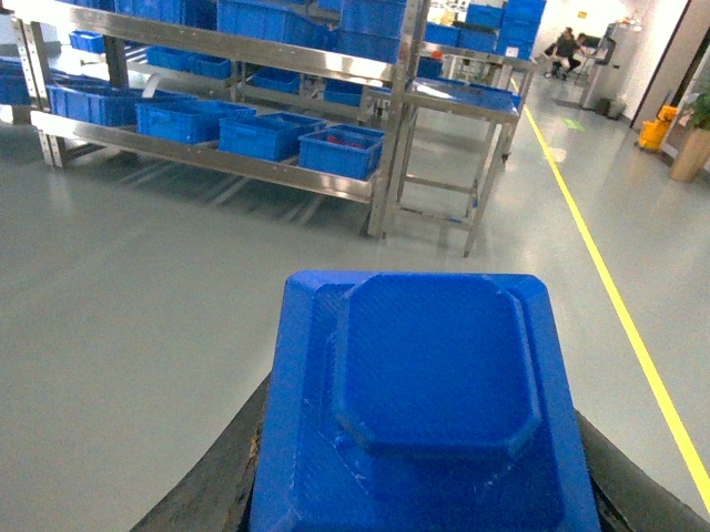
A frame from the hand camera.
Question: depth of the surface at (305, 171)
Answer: The surface at (305, 171) sits about 2.183 m away.

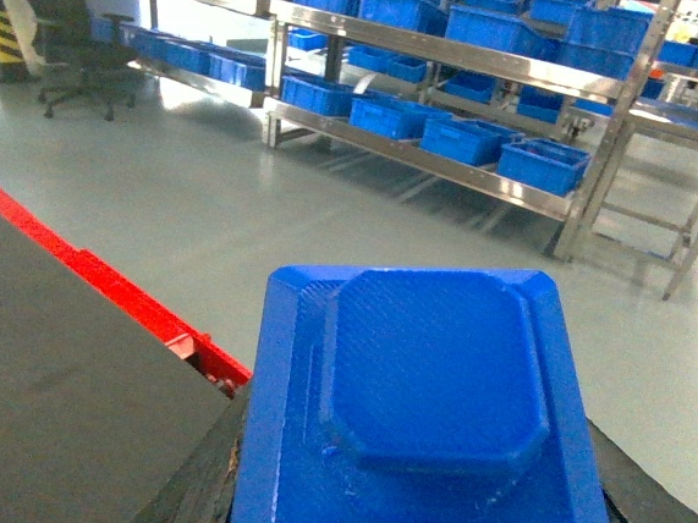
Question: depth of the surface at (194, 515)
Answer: The surface at (194, 515) sits about 0.061 m away.

